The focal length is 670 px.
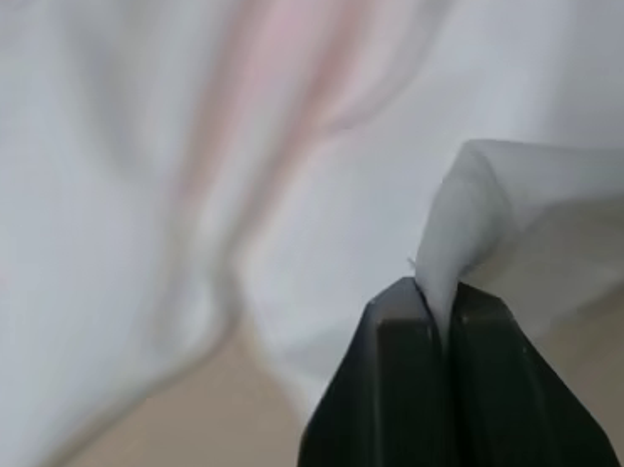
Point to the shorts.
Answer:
[330,81]

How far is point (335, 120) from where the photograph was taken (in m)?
0.204

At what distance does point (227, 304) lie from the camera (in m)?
0.232

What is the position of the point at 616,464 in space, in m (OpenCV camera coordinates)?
(0.029, 0.022, 0.060)

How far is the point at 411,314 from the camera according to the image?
77mm

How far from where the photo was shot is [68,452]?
0.855 ft

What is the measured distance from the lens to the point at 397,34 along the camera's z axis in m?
0.197

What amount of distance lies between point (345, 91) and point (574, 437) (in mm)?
156

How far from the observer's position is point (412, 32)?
0.195 m

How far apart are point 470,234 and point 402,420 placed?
0.100ft

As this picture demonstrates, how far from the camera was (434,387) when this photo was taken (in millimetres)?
67

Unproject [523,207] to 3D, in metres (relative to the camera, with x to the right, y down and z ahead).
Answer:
(0.030, -0.004, 0.091)

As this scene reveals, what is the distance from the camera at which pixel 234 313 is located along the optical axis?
0.232 metres

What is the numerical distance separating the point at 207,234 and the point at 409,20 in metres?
0.099
